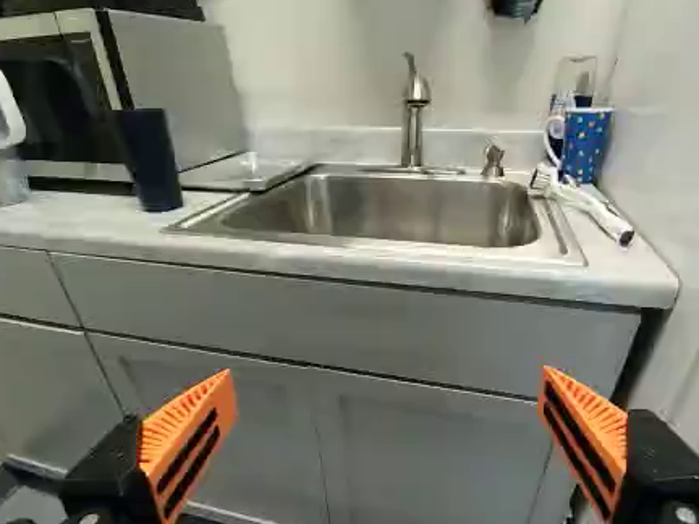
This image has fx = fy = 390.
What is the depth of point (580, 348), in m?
0.502
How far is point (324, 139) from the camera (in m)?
1.047
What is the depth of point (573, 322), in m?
0.486
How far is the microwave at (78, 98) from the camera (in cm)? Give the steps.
Physical size ≈ 30.0 cm
Endpoints: (70, 11), (87, 178)
Size in the image = √((87 - 70)² + (178 - 11)²) = 168 px
Depth = focal length · physical size / size in the image = 390 · 30.0 / 168 = 69.6 cm
